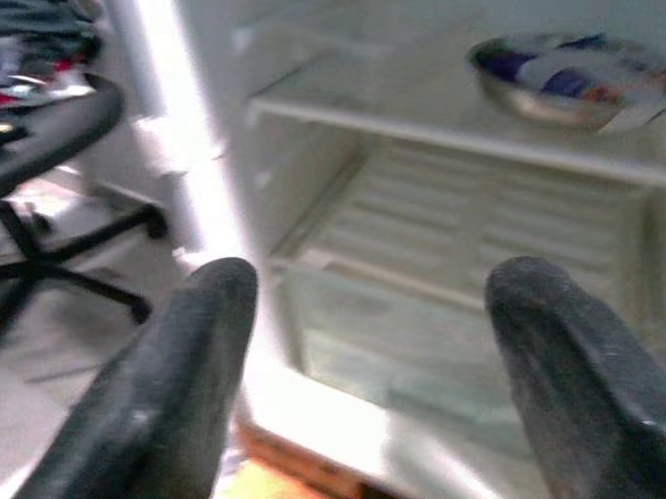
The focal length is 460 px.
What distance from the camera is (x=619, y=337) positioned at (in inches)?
2.54

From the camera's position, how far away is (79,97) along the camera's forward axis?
0.82 metres

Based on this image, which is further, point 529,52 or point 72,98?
point 72,98

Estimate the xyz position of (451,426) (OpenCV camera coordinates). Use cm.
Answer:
(14.3, 21.5, 55.6)

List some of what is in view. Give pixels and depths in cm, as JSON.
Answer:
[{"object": "shallow metal bowl", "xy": [537, 104], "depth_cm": 31.1}]

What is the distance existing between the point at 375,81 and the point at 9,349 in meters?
0.99

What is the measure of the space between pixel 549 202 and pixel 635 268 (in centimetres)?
11.2

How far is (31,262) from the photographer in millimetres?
1005

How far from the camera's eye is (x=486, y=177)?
0.54 metres

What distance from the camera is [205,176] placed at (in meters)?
0.36

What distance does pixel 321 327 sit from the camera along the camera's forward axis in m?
0.54

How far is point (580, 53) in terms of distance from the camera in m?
0.34

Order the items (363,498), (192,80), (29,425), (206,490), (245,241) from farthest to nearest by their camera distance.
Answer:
(29,425), (363,498), (245,241), (192,80), (206,490)

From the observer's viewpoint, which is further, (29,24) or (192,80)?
(29,24)

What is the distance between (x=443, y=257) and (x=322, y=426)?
28.0 centimetres

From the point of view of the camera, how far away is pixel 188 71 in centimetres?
31.8

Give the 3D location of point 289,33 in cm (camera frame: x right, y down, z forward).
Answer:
(-3.8, -19.1, 40.5)

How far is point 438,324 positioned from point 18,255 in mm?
966
